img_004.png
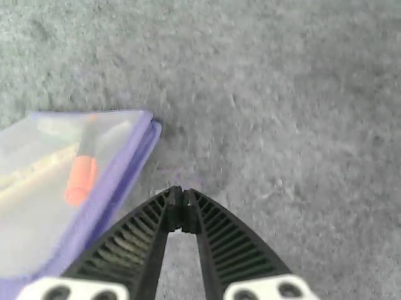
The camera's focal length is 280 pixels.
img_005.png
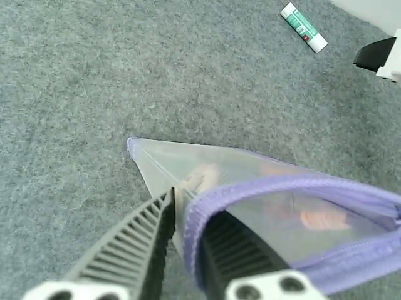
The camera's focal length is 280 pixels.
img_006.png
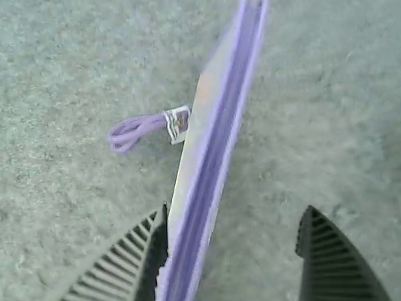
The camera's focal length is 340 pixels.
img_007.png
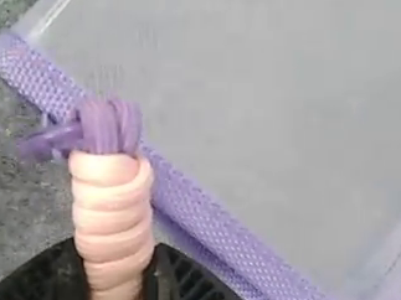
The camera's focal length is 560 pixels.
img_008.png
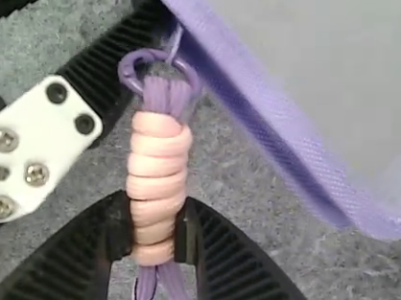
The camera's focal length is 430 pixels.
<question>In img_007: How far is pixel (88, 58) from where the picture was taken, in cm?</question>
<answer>about 21.4 cm</answer>
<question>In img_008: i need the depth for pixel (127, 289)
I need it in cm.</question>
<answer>about 27.5 cm</answer>
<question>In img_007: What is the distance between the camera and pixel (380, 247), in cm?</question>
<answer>about 24.2 cm</answer>
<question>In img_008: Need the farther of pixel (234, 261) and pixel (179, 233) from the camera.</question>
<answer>pixel (179, 233)</answer>
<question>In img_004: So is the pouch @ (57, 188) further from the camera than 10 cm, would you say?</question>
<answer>yes</answer>
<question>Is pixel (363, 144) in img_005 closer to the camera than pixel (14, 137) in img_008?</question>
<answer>no</answer>
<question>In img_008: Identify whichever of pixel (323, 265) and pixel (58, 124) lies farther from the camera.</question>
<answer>pixel (323, 265)</answer>
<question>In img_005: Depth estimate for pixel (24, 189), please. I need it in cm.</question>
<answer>about 22.0 cm</answer>
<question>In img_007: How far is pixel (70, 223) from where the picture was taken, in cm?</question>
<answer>about 23.8 cm</answer>
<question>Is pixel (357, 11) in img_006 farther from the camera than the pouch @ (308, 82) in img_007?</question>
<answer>yes</answer>
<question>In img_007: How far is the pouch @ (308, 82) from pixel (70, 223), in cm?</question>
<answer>about 11.4 cm</answer>
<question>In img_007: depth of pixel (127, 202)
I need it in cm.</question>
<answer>about 12.1 cm</answer>
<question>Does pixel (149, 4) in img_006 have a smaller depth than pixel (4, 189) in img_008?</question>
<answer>no</answer>
